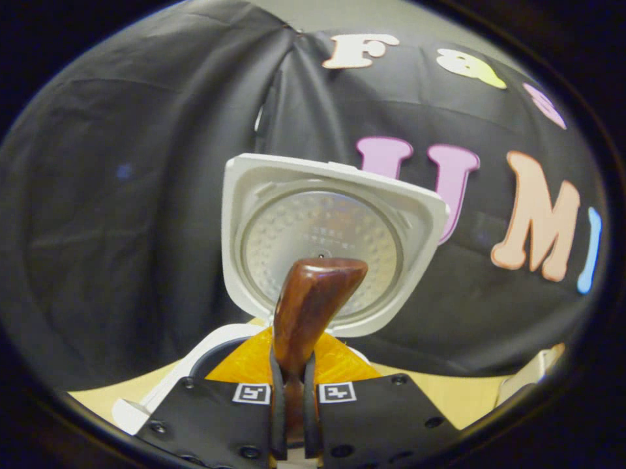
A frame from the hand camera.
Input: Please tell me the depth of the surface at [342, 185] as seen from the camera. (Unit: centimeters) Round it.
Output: 17
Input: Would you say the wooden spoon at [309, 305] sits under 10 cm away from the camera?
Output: yes
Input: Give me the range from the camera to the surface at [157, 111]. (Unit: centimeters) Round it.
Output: 27
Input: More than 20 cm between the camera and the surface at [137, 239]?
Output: yes
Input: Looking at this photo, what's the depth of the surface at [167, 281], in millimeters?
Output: 438
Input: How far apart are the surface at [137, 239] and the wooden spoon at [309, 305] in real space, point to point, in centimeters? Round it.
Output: 47
